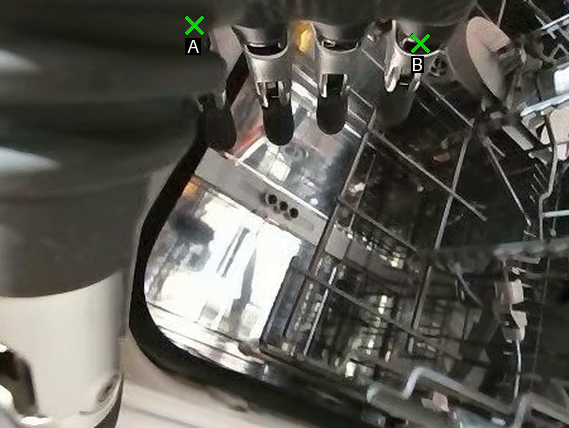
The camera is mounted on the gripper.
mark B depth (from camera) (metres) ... 0.126
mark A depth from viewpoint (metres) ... 0.055
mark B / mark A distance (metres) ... 0.092
